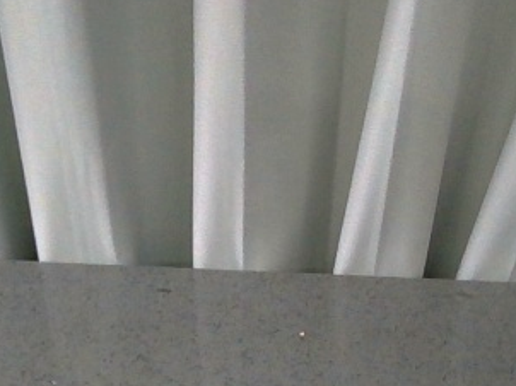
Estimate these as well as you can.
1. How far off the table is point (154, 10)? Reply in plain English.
Relative to the table, the height of point (154, 10) is 9.3 inches.
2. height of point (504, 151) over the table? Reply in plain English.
Measured up from the table, point (504, 151) is at 5.3 inches.
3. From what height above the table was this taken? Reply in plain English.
The lens's height over the table is 13.4 inches.
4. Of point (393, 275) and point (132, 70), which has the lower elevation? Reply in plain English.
The one that's lower is point (393, 275).
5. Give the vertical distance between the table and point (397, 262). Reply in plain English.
Relative to the table, the height of point (397, 262) is 0.7 inches.
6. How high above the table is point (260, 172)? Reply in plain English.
Relative to the table, the height of point (260, 172) is 4.2 inches.
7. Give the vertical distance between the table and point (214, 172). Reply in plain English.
Measured up from the table, point (214, 172) is at 4.2 inches.
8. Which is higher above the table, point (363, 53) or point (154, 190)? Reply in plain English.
The one that's higher is point (363, 53).
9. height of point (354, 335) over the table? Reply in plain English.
Relative to the table, the height of point (354, 335) is 0.0 inches.
